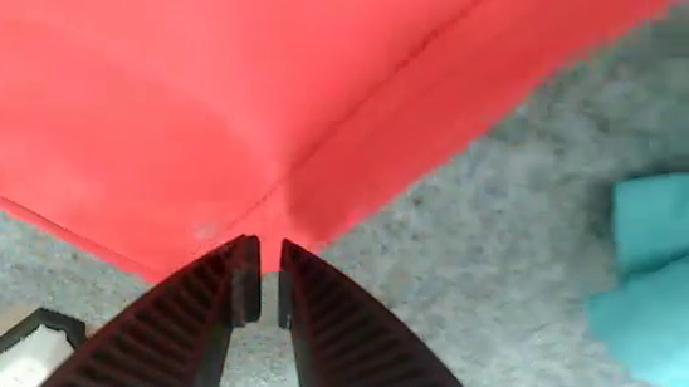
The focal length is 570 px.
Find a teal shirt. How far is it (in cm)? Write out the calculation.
Location: (650, 275)
Endpoints: (638, 179), (638, 378)
Apparent size = 378 − 179 = 199 px
True size ≈ 5.0 cm
Depth = focal length × true size ÷ apparent size = 570 × 5.0 ÷ 199 = 14.3 cm
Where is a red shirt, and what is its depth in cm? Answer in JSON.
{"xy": [235, 21], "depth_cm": 13.4}
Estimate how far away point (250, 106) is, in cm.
14.8
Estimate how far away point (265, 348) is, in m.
0.211
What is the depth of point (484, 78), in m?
0.132
